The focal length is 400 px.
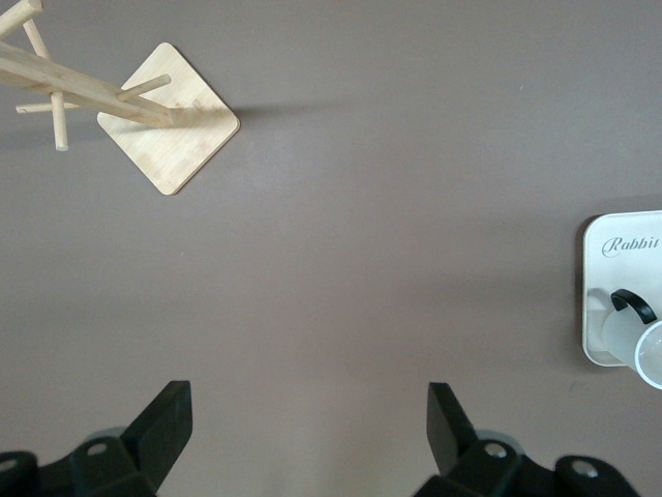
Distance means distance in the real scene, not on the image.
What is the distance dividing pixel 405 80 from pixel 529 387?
485mm

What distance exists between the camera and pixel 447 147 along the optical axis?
560 millimetres

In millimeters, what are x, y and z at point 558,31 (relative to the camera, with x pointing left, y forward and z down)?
(-295, 524, -292)

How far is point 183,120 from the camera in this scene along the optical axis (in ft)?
1.909

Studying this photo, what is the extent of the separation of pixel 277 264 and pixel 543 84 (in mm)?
448

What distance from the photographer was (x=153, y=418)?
12.1 cm

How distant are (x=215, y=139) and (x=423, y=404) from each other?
508 mm

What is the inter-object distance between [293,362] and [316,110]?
1.255ft

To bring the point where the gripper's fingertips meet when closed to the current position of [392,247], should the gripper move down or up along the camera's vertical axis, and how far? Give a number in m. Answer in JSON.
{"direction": "up", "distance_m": 0.070}

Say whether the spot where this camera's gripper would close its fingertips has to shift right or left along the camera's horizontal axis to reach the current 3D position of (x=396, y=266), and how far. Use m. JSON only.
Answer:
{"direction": "right", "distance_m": 0.102}

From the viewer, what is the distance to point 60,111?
0.371 m

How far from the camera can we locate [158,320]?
0.642 metres

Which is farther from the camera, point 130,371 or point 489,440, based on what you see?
point 130,371

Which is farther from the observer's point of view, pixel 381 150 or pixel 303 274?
pixel 303 274

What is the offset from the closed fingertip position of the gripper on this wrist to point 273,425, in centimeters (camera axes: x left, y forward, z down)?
(8.8, 48.6, 21.8)

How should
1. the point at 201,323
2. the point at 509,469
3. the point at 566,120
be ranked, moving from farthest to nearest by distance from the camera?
the point at 201,323 > the point at 566,120 > the point at 509,469

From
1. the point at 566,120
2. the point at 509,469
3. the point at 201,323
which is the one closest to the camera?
the point at 509,469

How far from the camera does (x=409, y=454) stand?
635 millimetres

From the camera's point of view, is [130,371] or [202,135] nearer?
[202,135]

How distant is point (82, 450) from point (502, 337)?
1.925 ft

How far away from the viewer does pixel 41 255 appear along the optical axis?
644 mm

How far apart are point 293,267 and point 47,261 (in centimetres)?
40.6

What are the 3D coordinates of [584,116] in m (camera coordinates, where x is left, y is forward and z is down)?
(-0.339, 0.537, -0.184)

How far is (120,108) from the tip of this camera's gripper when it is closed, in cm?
44.0

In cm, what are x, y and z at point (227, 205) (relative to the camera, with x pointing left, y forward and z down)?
(16.1, 60.2, -7.1)

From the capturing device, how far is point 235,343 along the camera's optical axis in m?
0.635

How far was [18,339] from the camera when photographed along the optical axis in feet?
2.203
